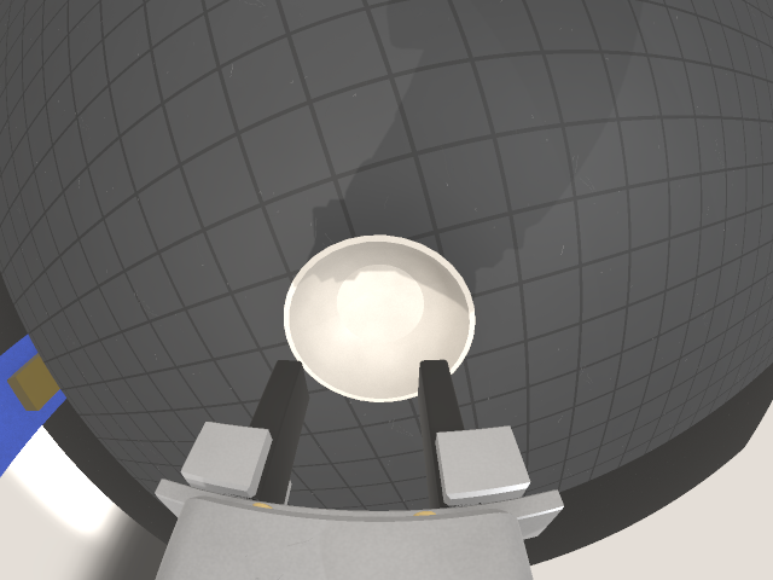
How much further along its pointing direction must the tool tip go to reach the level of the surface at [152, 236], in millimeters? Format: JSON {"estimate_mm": 84}
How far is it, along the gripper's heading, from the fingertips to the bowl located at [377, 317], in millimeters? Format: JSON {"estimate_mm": 76}
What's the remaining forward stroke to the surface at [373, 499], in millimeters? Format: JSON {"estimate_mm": 74}
